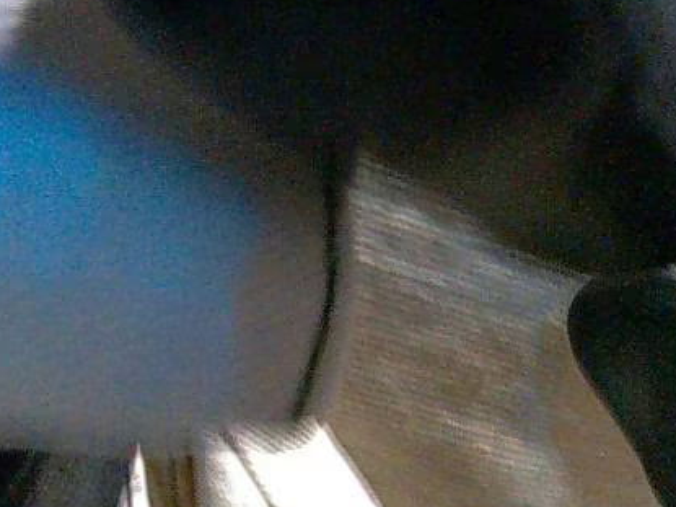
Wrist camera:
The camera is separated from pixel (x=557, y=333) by 10.3 centimetres.
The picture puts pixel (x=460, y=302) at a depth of 10.0 centimetres.
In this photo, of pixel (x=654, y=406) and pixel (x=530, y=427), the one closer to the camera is pixel (x=654, y=406).
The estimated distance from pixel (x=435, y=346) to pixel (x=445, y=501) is 3.1 centimetres.
